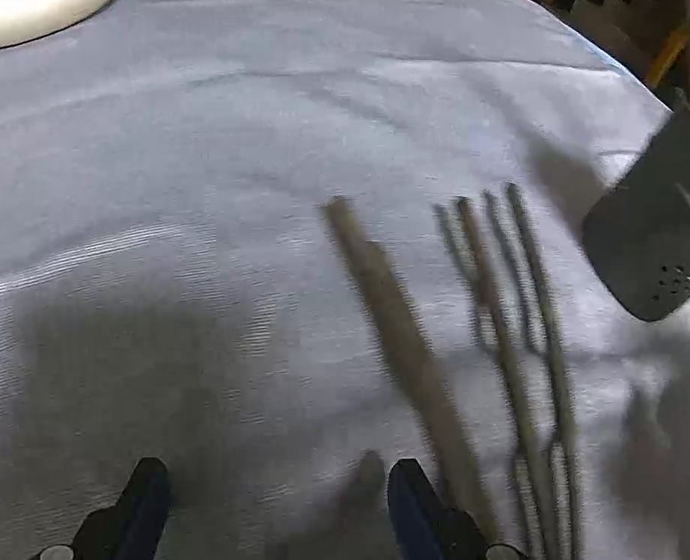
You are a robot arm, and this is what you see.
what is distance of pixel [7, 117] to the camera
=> 19.6 centimeters, roughly.
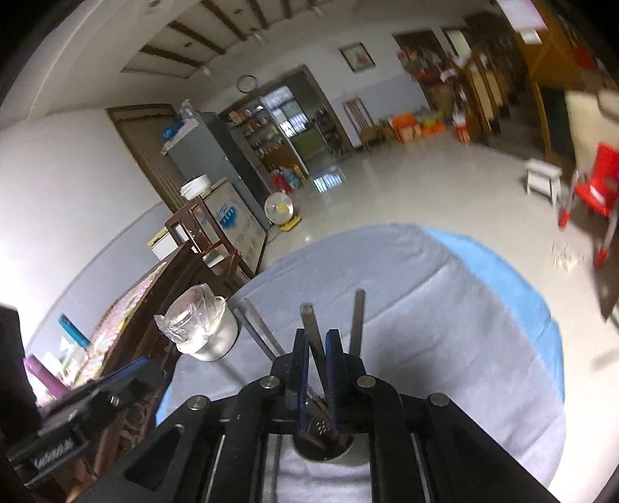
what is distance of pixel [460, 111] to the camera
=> 201.0 centimeters, roughly.
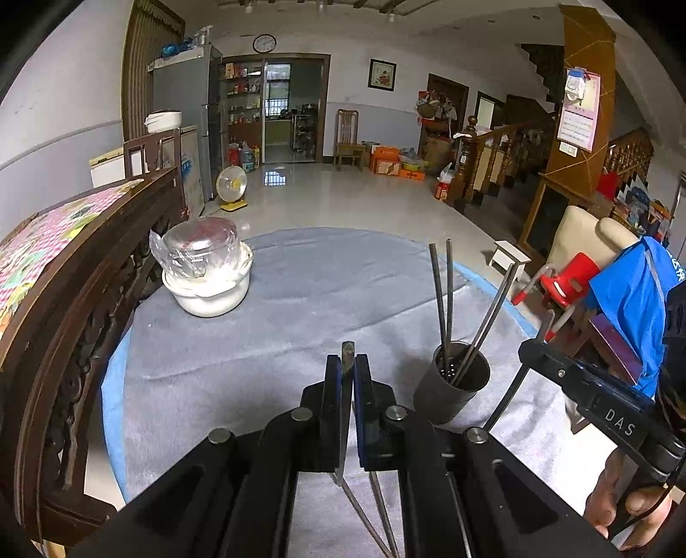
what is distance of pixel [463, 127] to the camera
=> 409.3 centimeters, roughly.
